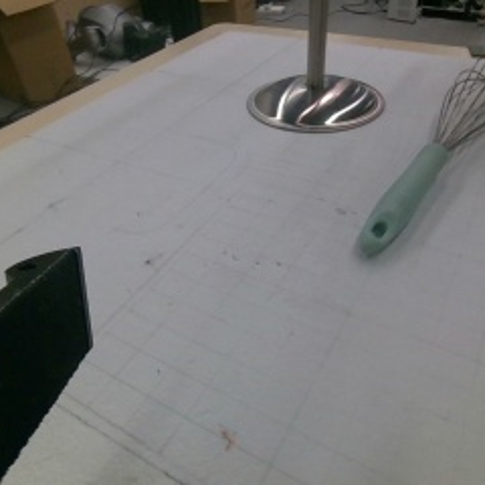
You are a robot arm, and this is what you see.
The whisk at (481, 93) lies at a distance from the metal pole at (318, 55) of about 19 cm.
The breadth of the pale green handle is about 2 cm.
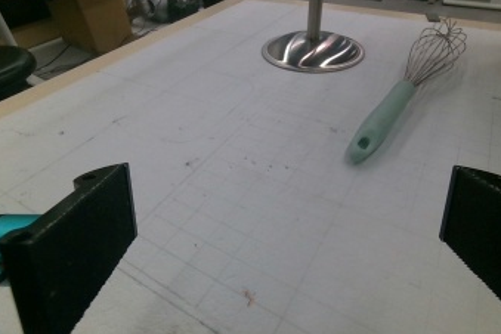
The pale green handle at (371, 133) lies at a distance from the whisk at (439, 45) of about 30 cm.
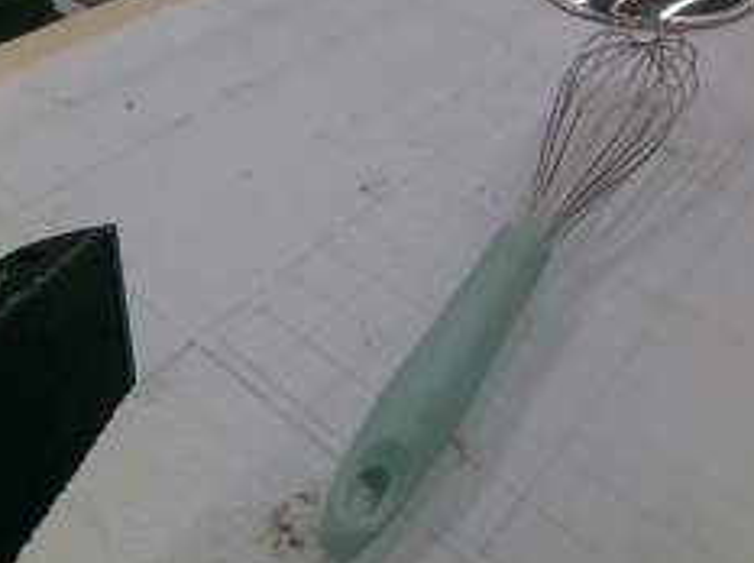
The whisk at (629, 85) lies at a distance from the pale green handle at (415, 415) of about 25 cm.
